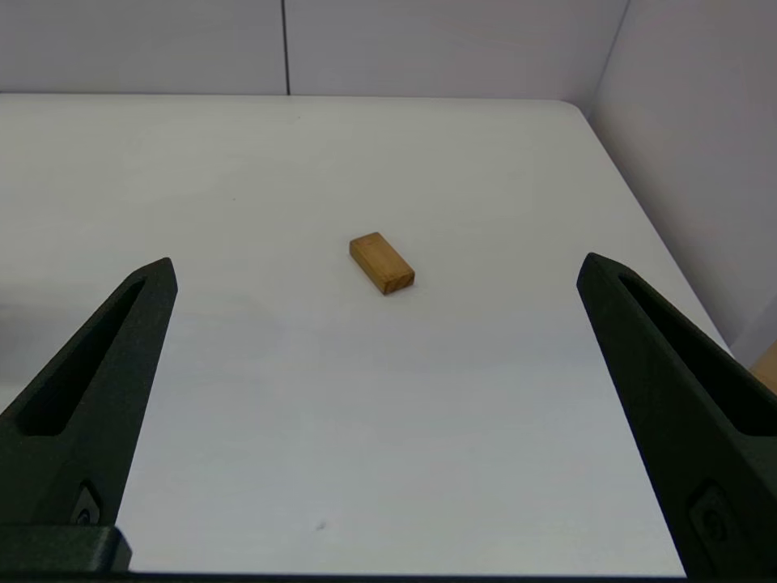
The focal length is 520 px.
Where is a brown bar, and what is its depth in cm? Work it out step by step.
Pixel: (381, 262)
Edge pixels: (366, 275), (395, 250)
Size in pixels = √((395 − 366)² + (275 − 250)²) = 38 px
True size ≈ 3.3 cm
Distance from the camera = focal length × true size ÷ size in pixels = 520 × 3.3 ÷ 38 = 45.2 cm
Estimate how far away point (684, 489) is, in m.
0.083
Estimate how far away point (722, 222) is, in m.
0.419
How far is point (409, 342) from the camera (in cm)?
39.0
